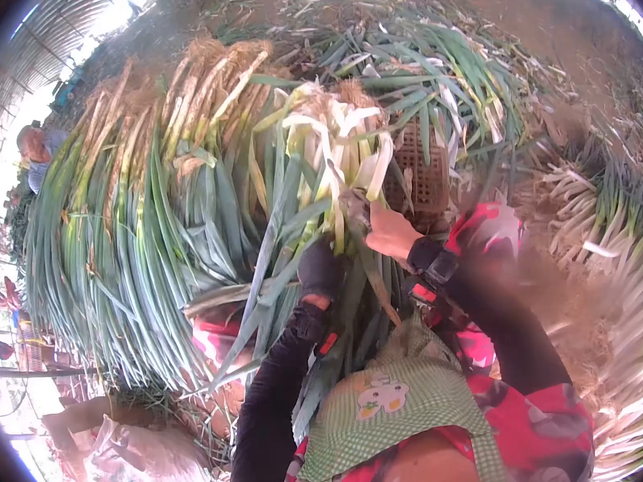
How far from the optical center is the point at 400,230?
389 millimetres

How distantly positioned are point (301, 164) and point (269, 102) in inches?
12.10

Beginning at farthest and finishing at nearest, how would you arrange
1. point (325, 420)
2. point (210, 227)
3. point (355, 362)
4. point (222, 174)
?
point (222, 174) → point (210, 227) → point (355, 362) → point (325, 420)

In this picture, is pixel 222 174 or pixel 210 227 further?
pixel 222 174

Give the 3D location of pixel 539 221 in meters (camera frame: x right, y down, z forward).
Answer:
(0.745, -0.064, 0.615)

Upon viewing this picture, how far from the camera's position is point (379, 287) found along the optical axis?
43.3cm

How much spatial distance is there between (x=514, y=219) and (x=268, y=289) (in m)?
0.486

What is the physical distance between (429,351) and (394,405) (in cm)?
19.3

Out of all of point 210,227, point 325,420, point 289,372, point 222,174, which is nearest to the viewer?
point 325,420

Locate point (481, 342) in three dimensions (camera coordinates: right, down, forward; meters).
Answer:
(0.291, 0.189, 0.364)

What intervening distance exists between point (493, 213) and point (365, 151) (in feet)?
1.183

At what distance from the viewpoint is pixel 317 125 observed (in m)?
0.589

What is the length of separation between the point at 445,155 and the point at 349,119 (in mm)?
282

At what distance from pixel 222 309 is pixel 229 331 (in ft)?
0.223

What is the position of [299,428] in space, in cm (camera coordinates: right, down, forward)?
(-4.4, 32.7, 34.7)

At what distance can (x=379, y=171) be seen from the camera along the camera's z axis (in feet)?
1.839

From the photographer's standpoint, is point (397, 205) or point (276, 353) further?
point (397, 205)

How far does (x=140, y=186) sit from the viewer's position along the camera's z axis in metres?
0.522

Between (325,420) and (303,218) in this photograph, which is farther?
(303,218)

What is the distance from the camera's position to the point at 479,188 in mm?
834

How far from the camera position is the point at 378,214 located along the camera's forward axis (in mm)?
420

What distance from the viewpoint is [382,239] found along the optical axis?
0.383 metres

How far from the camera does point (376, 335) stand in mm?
462
